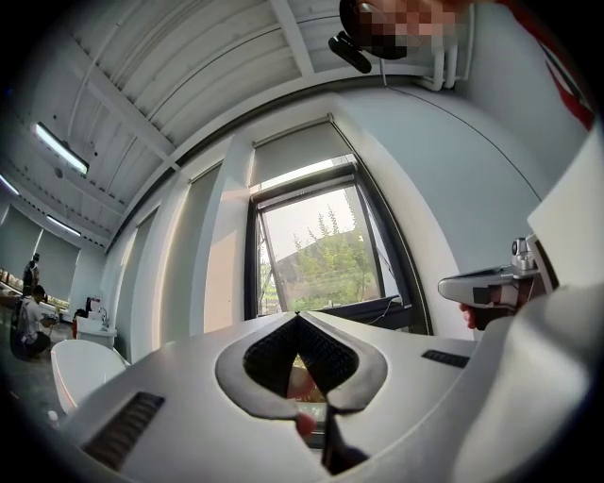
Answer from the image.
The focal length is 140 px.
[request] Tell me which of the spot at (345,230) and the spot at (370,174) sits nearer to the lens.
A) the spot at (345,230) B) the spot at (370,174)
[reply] B) the spot at (370,174)
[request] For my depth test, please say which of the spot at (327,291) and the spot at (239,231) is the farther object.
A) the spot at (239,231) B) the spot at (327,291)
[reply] B) the spot at (327,291)
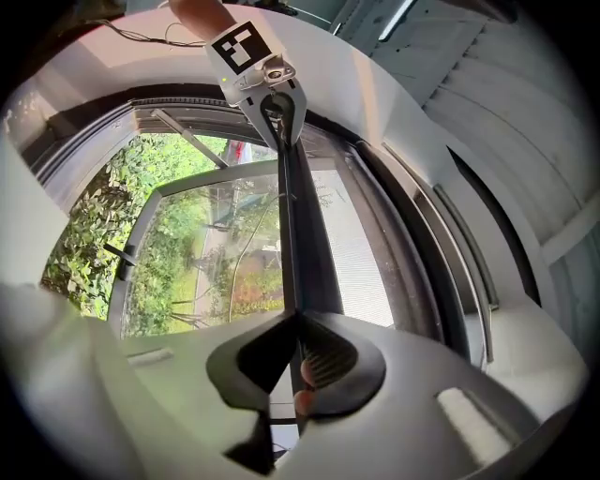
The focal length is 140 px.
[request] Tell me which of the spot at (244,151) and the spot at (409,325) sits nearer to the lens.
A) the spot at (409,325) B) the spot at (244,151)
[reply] A) the spot at (409,325)
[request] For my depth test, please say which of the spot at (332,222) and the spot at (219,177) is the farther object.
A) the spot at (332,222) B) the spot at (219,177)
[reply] B) the spot at (219,177)
